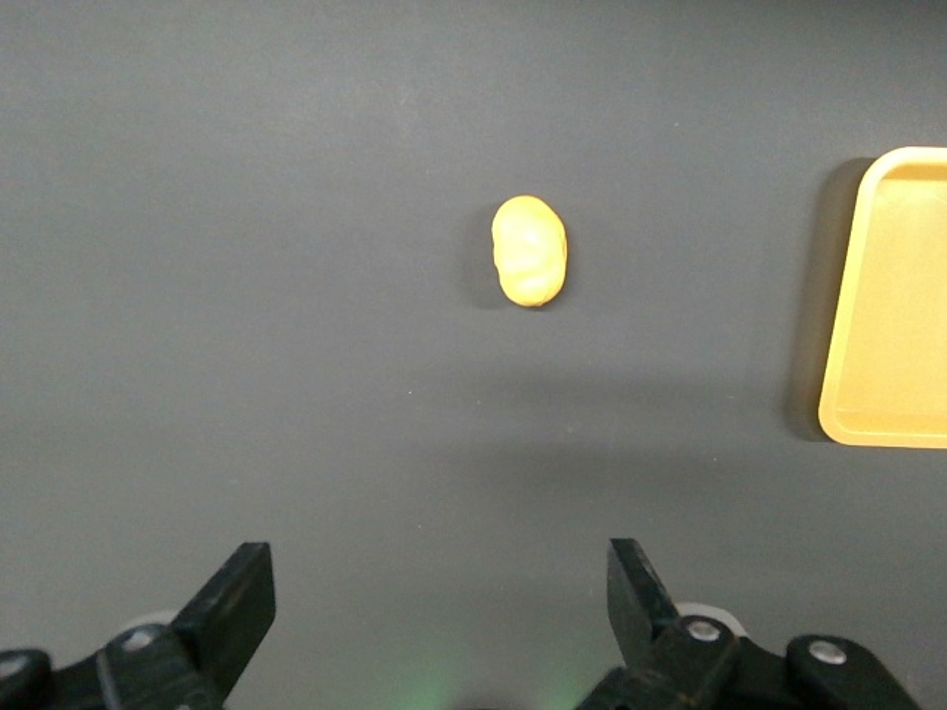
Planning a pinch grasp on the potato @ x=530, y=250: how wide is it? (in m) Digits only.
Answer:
0.062
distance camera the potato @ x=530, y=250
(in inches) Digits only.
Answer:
18.6
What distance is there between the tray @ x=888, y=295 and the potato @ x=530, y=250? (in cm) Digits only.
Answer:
33.7
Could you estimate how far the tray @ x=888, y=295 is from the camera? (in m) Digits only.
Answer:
0.519
